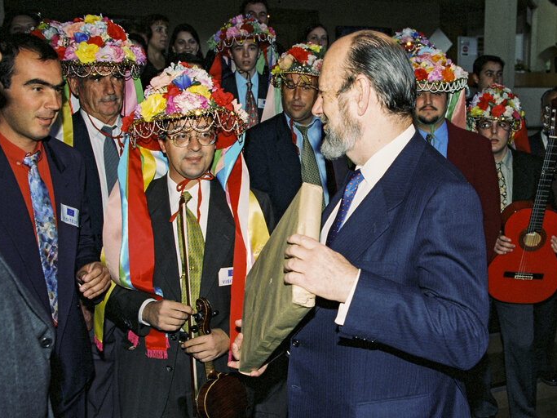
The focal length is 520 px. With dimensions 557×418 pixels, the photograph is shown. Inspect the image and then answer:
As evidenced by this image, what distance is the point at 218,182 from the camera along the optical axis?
8.55ft

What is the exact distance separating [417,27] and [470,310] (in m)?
13.3

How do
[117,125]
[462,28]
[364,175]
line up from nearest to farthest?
[364,175] → [117,125] → [462,28]

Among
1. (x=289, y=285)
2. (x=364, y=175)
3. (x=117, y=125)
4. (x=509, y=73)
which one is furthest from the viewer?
(x=509, y=73)

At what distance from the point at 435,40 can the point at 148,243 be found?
5.19 m

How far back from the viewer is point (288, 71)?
402 centimetres

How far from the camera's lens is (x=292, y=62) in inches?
160

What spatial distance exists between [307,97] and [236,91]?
1.18 meters

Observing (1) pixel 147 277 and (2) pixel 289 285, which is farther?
(1) pixel 147 277

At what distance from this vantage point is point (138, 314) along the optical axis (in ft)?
7.75

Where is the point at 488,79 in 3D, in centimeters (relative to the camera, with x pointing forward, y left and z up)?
(570, -234, 144)

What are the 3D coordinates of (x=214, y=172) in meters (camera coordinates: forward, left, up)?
(2.72, 0.33, 0.19)

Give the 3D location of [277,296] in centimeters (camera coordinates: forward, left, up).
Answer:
(142, 0, -24)

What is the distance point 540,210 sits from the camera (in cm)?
337

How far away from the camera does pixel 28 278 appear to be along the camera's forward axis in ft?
7.16

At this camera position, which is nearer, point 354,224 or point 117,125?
point 354,224

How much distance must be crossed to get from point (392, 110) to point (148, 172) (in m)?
1.48

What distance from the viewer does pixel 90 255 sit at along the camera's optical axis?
2642 millimetres

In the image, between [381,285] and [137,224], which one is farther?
[137,224]

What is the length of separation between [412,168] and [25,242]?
5.39ft

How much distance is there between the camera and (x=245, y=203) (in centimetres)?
252

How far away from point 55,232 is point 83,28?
1689 mm

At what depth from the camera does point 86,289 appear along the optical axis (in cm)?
243
